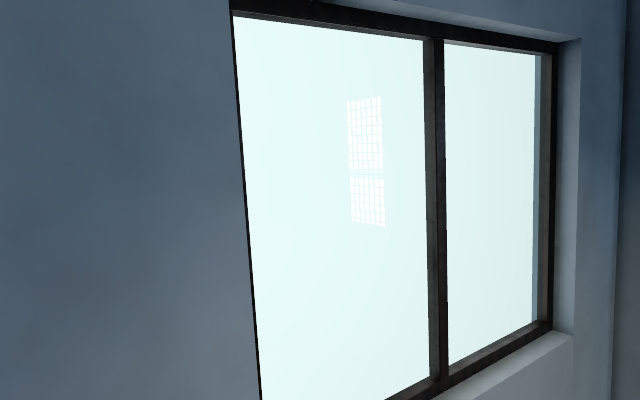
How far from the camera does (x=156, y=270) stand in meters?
0.658

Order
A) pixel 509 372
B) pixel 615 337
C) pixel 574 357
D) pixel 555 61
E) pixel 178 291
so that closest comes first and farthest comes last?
1. pixel 178 291
2. pixel 509 372
3. pixel 555 61
4. pixel 574 357
5. pixel 615 337

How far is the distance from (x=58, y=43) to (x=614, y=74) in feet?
5.567

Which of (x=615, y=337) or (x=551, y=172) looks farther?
(x=615, y=337)

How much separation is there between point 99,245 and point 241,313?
26.0 cm

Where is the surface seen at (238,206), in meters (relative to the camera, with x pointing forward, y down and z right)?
(0.728, 0.011, -0.138)

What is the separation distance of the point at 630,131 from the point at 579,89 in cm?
36.2

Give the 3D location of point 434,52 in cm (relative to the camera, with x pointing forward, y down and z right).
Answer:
(108.0, -37.0, 28.7)

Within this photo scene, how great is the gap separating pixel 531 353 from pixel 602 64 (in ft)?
3.274

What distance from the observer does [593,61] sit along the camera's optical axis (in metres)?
1.420

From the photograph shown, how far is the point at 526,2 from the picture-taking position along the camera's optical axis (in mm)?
1171

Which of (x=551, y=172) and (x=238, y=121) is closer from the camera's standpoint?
(x=238, y=121)

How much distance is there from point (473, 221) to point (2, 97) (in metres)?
1.850

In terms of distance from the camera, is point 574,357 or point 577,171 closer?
point 577,171

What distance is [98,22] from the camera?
0.587m

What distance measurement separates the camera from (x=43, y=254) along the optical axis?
57.2cm

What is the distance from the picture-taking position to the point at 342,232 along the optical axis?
1552 millimetres

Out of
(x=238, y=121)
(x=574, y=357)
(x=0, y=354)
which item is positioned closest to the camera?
(x=0, y=354)

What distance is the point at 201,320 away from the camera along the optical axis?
0.707 m

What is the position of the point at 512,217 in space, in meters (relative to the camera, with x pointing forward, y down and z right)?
(2.185, 0.089, 0.977)

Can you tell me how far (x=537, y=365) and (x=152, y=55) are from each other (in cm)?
140.1

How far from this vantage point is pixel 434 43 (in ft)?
3.533

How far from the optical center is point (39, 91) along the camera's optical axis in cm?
55.5
